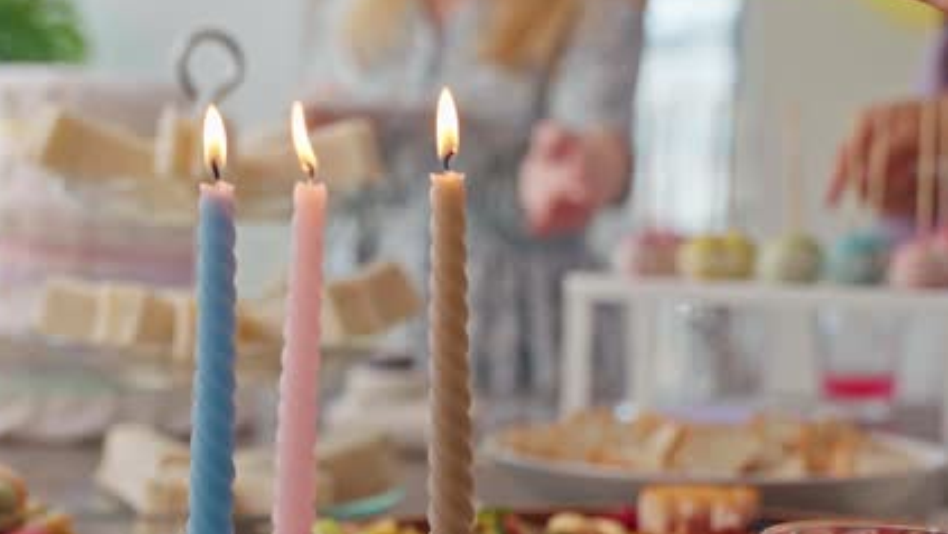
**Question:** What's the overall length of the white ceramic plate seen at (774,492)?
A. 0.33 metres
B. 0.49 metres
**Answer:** A

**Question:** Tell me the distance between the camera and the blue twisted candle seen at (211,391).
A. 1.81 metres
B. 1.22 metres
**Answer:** B

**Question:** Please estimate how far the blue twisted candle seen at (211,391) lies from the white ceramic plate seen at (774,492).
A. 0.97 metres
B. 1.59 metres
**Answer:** A

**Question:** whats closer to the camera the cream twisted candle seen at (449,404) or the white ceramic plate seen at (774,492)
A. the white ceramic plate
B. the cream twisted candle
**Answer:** B

